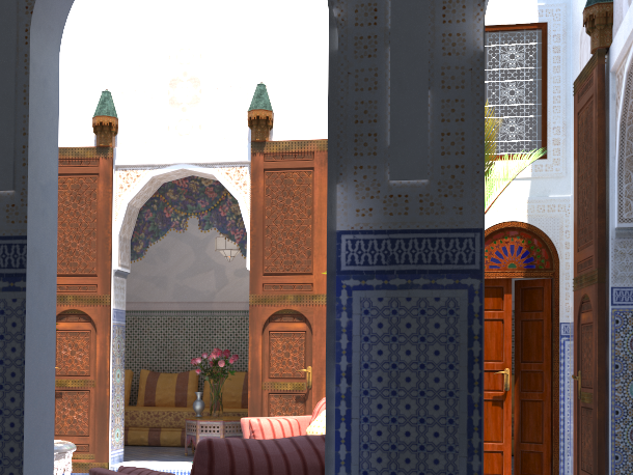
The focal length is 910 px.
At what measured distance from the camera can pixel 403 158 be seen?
6.52ft

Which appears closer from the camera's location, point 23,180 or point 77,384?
point 23,180

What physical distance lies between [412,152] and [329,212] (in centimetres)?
24

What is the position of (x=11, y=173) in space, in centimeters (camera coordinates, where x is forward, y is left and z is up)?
(212, 71, 15)

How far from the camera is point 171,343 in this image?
9163 millimetres

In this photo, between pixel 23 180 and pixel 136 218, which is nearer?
pixel 23 180

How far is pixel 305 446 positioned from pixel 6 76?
1.41 meters

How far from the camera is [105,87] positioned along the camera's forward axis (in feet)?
23.4

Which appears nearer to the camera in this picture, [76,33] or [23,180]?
[23,180]

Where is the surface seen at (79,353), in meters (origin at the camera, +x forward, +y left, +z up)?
(6.82, 1.80, -0.88)

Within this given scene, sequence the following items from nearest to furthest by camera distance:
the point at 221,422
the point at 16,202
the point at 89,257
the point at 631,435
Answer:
the point at 16,202 → the point at 631,435 → the point at 89,257 → the point at 221,422

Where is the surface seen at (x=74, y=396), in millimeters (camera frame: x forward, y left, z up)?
(6769, 1839, -1205)

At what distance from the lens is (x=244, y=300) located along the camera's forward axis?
9.11m

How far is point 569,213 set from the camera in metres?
6.46

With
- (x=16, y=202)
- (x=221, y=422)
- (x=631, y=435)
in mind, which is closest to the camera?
(x=16, y=202)

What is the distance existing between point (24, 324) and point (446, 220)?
987 millimetres

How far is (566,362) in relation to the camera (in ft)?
20.7

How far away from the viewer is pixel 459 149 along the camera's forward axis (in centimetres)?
198

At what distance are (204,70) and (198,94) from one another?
0.19 metres

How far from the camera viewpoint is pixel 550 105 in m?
6.59

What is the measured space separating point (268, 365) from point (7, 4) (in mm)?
4667

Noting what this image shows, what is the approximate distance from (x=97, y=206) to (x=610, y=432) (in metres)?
4.15

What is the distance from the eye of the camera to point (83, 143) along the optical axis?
23.3 ft
